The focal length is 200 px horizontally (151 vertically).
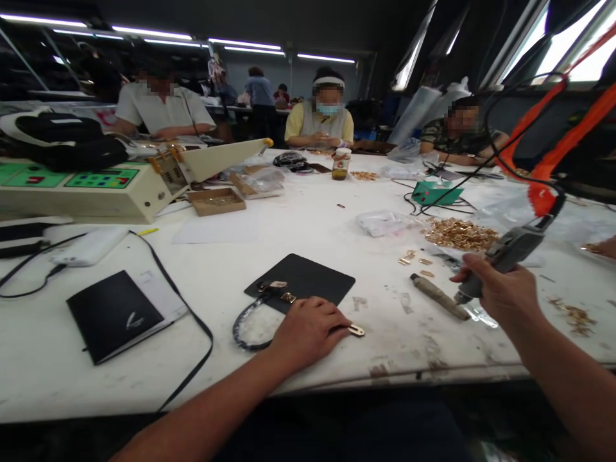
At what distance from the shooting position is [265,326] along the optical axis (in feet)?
1.224

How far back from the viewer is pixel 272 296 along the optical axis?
1.402 feet

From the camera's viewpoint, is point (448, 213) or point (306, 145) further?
point (306, 145)

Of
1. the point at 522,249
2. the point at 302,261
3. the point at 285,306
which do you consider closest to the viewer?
the point at 522,249

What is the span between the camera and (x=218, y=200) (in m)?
0.771

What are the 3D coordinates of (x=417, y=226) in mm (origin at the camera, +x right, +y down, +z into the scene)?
(361, -17, 638)

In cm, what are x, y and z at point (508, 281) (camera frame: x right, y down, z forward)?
(27.6, 9.2, 25.6)

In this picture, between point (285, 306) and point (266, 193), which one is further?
point (266, 193)

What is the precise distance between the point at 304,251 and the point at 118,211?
0.594 metres

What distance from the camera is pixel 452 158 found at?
1475 millimetres

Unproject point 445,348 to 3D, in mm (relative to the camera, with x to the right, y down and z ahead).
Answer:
(241, 274, 335)

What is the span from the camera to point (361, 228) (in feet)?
2.029

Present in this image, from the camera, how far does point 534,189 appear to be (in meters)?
0.299

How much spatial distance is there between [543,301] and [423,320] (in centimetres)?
31.6

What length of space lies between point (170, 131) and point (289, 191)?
111.1 centimetres

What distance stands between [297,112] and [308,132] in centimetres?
18.4

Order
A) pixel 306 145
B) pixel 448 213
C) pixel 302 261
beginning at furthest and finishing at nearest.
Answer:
1. pixel 306 145
2. pixel 448 213
3. pixel 302 261

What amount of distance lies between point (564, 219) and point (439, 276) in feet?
2.230

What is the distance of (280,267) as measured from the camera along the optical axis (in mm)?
490

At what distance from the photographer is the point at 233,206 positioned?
28.20 inches

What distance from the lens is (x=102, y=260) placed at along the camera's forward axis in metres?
0.523

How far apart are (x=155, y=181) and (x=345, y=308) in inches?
28.14
